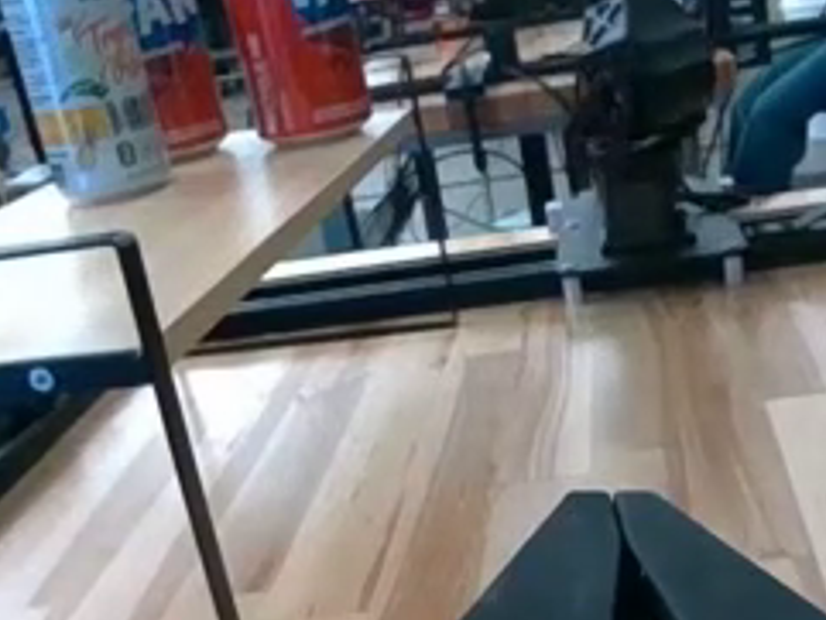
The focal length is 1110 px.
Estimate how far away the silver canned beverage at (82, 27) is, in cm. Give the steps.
Physical span ≈ 5.5 cm
Opposite edges: (15, 48), (130, 13)
Span in the image = √((130 - 15)² + (48 - 13)²) = 120 px
Depth = focal length · physical span / span in the image = 1110 · 5.5 / 120 = 50.9 cm
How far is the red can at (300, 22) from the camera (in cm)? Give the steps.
Physical span ≈ 6.2 cm
Opposite edges: (235, 36), (349, 13)
Span in the image = √((349 - 235)² + (36 - 13)²) = 116 px
Depth = focal length · physical span / span in the image = 1110 · 6.2 / 116 = 59.3 cm
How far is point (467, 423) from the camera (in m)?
0.60
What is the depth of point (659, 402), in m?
0.58
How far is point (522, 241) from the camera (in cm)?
83.5
